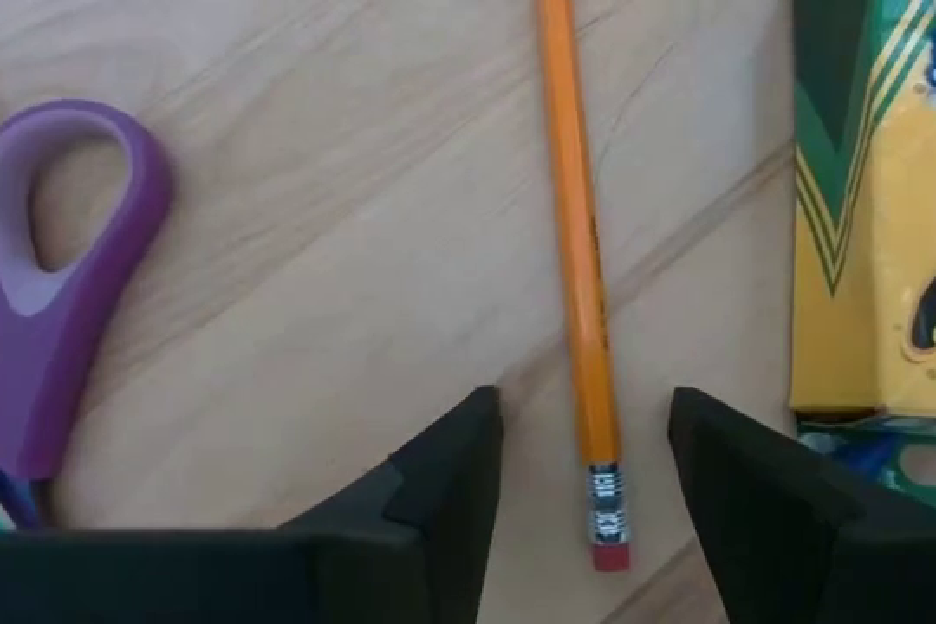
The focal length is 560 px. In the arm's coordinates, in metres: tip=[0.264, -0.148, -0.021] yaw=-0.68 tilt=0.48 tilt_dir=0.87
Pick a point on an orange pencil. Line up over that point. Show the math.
Orange pencil: pixel (576, 260)
Going straight down, the gripper lands at: (590, 415)
Offset right in the picture ≈ -0.003 m
Offset up in the picture ≈ 0.029 m
Picture right, in the arm's axes = (cos(yaw), sin(yaw)) = (cos(-0.68), sin(-0.68)) = (0.778, -0.629)
Picture up, in the arm's axes = (-sin(yaw), cos(yaw)) = (0.629, 0.778)
Move = offset right × picture right + offset up × picture up = -0.003 × (0.778, -0.629) + 0.029 × (0.629, 0.778) = (0.016, 0.024) m
Target = tip + move = (0.264, -0.148) + (0.016, 0.024) = (0.280, -0.124) m
Distance to move = √(0.016² + 0.024²) = 0.029 m
Lined up before moving (within 0.02 m)? 0.029 ≥ 0.02, so no
